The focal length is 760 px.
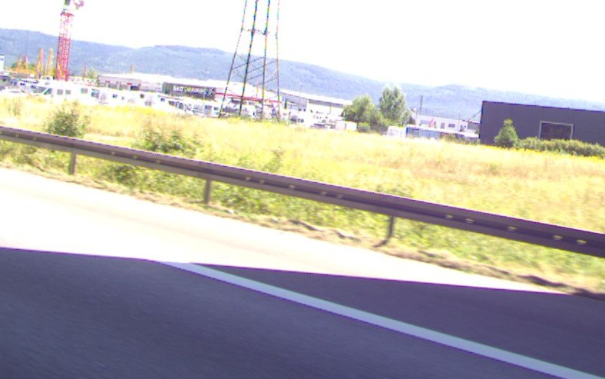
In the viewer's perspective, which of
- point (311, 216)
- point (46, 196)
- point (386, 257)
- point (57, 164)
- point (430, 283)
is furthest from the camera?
point (57, 164)

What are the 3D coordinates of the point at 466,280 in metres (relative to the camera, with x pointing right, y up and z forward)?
(2.02, -1.09, 9.19)

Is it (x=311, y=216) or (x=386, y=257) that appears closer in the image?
(x=386, y=257)

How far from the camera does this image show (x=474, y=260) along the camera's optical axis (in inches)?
480

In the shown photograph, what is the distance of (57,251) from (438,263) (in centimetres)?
475

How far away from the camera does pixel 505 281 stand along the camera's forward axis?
31.4ft

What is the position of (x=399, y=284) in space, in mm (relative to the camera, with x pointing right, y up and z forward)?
(1107, -1015, 8461)

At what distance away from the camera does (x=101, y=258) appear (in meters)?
8.05

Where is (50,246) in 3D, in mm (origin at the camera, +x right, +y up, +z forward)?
(-2585, -559, 8572)

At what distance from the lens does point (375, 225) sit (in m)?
13.6

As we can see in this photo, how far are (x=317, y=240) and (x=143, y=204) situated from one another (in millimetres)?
3547

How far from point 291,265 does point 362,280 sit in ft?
2.94

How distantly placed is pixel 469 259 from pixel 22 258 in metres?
7.08

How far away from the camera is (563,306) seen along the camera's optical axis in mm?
8199

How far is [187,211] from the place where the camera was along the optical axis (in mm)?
13319

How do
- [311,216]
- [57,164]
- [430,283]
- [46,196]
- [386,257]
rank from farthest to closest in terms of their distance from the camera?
[57,164]
[311,216]
[46,196]
[386,257]
[430,283]

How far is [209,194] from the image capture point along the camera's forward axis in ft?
46.1

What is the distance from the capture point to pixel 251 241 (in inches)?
415

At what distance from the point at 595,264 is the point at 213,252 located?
19.4ft

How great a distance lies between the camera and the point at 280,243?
1063cm

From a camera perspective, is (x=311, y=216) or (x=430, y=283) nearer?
(x=430, y=283)

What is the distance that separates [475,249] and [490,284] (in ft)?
10.3
